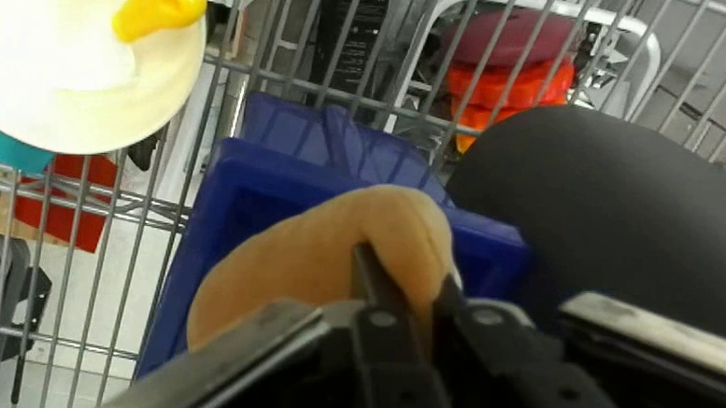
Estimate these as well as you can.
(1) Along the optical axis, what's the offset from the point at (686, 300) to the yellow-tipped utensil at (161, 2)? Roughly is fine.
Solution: ~43 millimeters.
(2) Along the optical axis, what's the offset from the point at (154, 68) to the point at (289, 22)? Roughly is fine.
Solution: ~587 millimeters.
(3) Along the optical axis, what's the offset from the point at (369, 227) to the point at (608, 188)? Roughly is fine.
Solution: ~143 millimeters.
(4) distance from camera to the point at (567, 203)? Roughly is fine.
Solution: ~310 millimeters.
